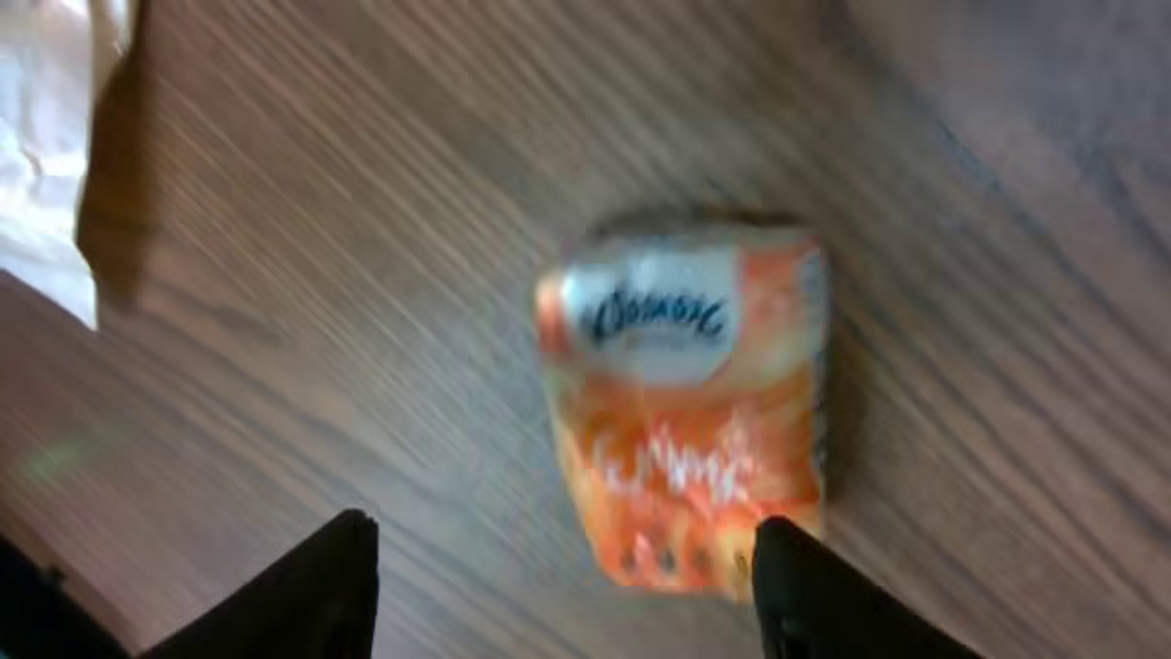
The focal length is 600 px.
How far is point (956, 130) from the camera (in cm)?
10.6
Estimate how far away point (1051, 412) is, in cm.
11.6
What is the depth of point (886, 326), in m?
0.120
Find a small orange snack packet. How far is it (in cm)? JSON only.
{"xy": [687, 421], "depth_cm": 11.5}
